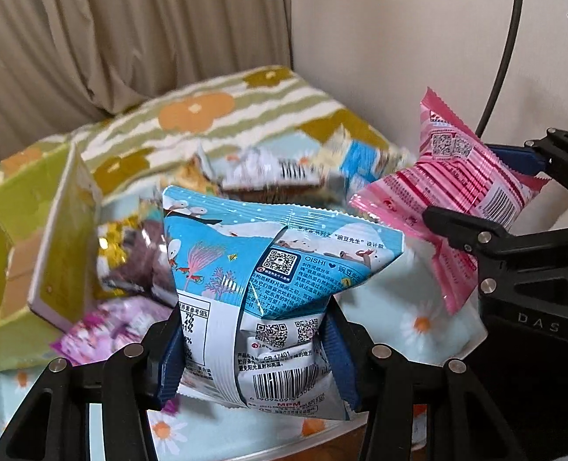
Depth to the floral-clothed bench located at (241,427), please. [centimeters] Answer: Roughly 20.0 centimeters
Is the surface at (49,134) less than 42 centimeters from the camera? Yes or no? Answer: No
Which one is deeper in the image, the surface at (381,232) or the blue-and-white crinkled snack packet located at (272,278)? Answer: The surface at (381,232)
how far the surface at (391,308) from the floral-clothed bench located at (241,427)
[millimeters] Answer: Roughly 193 millimeters
